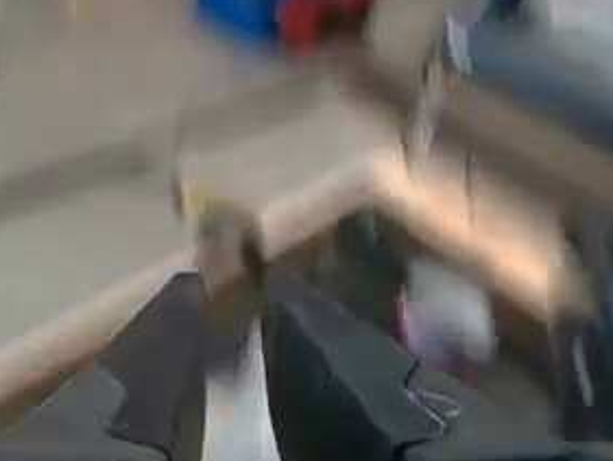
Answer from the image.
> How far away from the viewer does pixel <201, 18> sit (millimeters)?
Pixel <201, 18> sits about 3191 millimeters away.
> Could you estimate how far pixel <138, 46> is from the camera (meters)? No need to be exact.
Looks like 2.84 meters.
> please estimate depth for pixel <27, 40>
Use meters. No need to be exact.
About 2.64 meters from the camera.
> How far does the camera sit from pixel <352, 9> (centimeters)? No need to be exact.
Somewhere near 325 centimeters.
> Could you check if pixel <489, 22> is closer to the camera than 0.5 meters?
no
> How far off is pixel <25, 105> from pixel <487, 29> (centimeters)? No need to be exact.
About 172 centimeters, straight-line.
